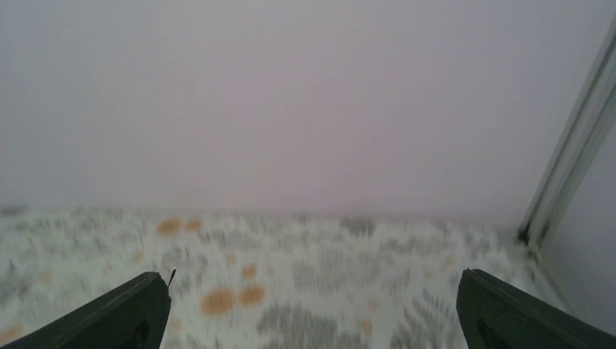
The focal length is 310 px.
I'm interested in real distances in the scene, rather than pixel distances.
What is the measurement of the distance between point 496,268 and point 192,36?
0.475 metres

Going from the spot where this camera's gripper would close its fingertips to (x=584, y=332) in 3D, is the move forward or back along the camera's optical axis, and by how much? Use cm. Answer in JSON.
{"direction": "back", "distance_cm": 3.9}

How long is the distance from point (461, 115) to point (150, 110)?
0.411 metres

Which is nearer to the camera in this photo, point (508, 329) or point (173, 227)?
point (508, 329)

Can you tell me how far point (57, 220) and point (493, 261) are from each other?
68.0 centimetres

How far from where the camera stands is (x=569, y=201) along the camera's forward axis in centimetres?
40.2

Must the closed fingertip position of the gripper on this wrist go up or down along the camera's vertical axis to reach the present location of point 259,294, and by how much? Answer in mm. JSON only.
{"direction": "down", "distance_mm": 111}

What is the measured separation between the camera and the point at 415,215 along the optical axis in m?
0.487

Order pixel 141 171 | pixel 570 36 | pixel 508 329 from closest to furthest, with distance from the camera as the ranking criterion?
pixel 508 329, pixel 570 36, pixel 141 171

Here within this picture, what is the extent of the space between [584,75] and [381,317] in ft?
1.180

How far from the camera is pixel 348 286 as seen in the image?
390 mm

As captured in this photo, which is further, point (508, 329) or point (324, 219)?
point (324, 219)

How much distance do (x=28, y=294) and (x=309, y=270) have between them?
14.28 inches

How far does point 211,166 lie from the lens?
1.538 feet

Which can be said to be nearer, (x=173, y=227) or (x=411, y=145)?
(x=411, y=145)

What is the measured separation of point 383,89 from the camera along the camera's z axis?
38.0 cm

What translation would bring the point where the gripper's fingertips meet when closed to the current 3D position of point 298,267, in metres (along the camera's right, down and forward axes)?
(-0.016, 0.087, 0.323)

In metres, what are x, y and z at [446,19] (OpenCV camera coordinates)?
(0.147, -0.169, 0.331)

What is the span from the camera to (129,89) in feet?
1.343

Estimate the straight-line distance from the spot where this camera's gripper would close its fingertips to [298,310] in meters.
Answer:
0.295

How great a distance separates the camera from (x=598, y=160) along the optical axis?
36.0 cm

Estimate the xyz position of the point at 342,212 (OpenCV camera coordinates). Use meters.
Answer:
(0.053, 0.056, 0.496)

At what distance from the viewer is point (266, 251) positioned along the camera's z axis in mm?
445

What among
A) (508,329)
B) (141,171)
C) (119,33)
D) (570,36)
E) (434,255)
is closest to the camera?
(508,329)

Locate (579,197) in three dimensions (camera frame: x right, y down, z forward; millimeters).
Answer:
(338, 25, 386)

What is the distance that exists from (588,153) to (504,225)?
6.07 inches

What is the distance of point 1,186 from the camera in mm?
534
